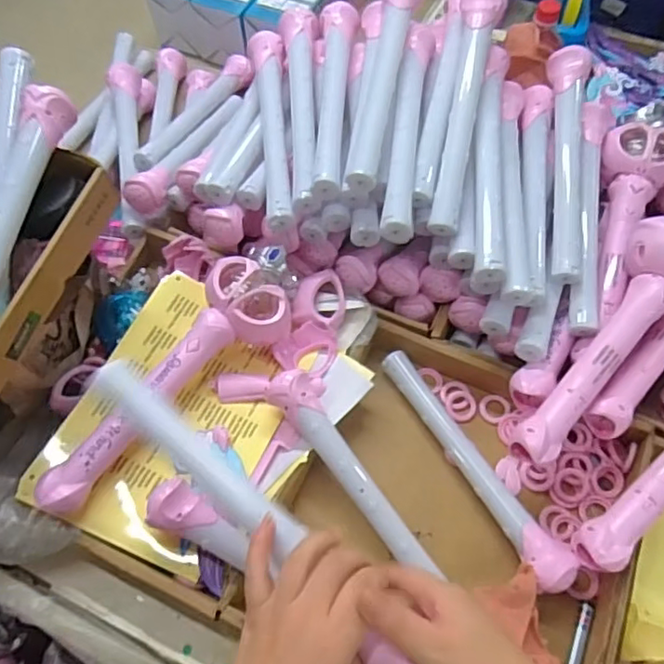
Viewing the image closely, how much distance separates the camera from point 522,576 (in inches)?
23.15

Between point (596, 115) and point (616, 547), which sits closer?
point (616, 547)

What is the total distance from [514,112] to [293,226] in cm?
31.3

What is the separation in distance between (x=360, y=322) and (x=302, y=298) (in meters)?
0.076

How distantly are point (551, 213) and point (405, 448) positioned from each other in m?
0.329

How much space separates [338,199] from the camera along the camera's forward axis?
670mm

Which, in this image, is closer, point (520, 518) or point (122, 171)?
point (520, 518)

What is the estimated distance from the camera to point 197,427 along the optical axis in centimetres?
66.4

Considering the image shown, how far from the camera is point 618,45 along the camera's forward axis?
3.219 feet

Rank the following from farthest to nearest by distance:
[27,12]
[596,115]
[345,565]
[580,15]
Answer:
[27,12] → [580,15] → [596,115] → [345,565]

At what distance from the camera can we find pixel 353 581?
0.365m

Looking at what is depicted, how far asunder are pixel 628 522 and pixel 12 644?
0.668 metres

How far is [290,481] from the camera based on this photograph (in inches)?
25.18

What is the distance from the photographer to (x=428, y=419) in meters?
0.702

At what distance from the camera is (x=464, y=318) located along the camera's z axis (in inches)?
28.30

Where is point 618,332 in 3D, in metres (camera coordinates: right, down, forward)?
(0.309, 0.001, 0.638)

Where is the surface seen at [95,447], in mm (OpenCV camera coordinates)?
(-239, 117, 597)

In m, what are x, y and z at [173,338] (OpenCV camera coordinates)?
(-0.192, 0.007, 0.716)

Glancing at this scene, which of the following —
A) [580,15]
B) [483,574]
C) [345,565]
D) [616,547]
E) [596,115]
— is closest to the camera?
[345,565]

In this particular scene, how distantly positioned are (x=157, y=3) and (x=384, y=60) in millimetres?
529

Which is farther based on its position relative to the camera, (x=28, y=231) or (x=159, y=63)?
(x=159, y=63)

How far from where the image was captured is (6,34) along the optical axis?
127.3 cm

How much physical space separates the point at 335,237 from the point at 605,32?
0.644 m
